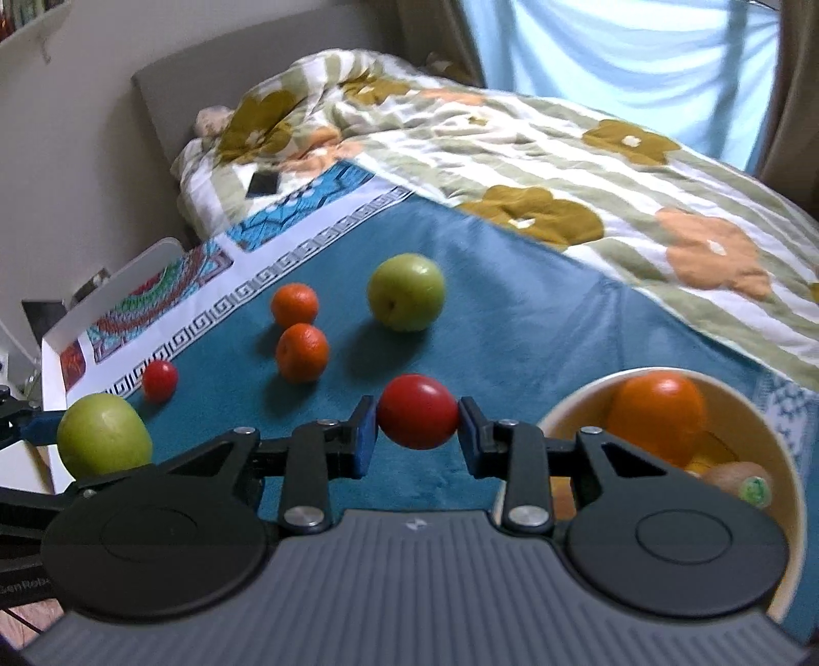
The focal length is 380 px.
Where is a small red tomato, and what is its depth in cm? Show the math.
Location: (416, 412)
Opposite edges: (382, 395), (454, 431)
Size in pixels = √((454 − 382)² + (431 − 395)²) = 80 px
Real size ≈ 2.8 cm
Depth = focal length × real size ÷ size in pixels = 380 × 2.8 ÷ 80 = 13.3 cm
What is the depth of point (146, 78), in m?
0.82
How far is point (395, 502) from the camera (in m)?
0.19
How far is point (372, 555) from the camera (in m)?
0.05
